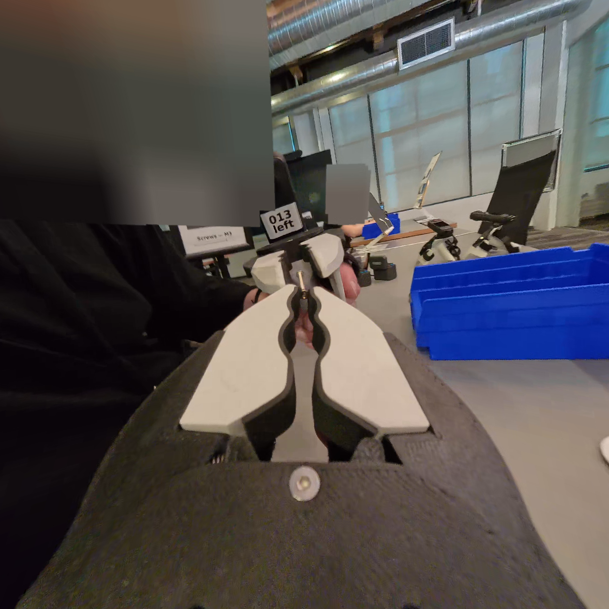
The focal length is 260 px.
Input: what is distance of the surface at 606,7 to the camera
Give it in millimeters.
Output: about 2849 mm
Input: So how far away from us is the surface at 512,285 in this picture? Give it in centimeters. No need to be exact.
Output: about 48 cm
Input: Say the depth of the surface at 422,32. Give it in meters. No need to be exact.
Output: about 3.33 m
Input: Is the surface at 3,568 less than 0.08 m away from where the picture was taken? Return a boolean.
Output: false
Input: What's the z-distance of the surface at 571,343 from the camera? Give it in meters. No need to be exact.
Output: about 0.31 m
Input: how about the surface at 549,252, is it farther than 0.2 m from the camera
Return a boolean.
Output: true
